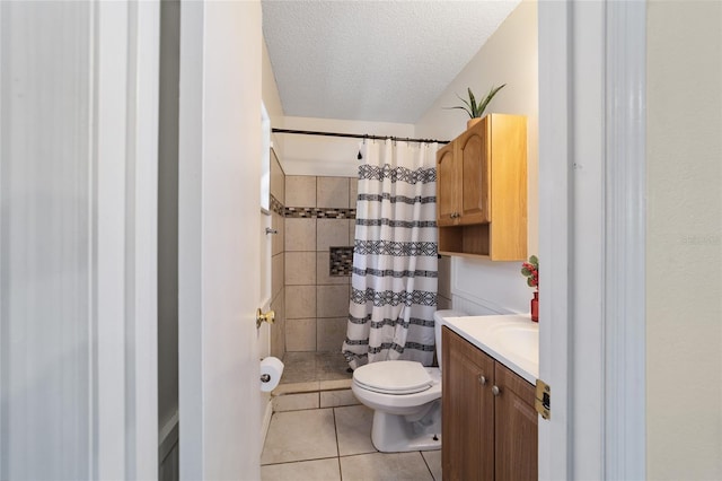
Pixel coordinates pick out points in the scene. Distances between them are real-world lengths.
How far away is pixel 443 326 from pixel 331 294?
1672 millimetres

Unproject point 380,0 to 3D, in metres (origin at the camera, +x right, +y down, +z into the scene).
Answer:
(0.10, -1.20, 1.43)

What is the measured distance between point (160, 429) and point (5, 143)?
530 millimetres

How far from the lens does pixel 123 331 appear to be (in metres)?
0.38

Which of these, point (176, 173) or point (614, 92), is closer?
point (614, 92)

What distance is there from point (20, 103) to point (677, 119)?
33.4 inches

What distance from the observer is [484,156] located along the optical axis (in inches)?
57.4

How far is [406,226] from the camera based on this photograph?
2.25 m

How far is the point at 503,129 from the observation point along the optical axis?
143 cm

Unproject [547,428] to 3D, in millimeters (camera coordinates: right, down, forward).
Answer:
(344, 346, 525)

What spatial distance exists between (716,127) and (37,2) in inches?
36.7

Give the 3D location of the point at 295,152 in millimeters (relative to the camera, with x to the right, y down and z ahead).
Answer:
(-650, -862, 2811)

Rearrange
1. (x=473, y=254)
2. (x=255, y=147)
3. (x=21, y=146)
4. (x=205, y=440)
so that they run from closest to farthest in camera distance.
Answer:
(x=21, y=146)
(x=205, y=440)
(x=255, y=147)
(x=473, y=254)

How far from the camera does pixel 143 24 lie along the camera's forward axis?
0.40 meters

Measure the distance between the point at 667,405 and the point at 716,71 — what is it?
51 cm

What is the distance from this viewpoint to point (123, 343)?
1.26 feet

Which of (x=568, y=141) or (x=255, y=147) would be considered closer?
(x=568, y=141)

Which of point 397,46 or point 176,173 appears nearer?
point 176,173

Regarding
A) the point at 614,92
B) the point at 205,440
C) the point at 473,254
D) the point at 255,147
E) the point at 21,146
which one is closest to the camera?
the point at 21,146

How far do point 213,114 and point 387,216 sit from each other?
1.73 meters

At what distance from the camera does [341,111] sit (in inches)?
104

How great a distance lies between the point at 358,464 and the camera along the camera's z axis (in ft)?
5.10

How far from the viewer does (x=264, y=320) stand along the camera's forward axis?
38.4 inches
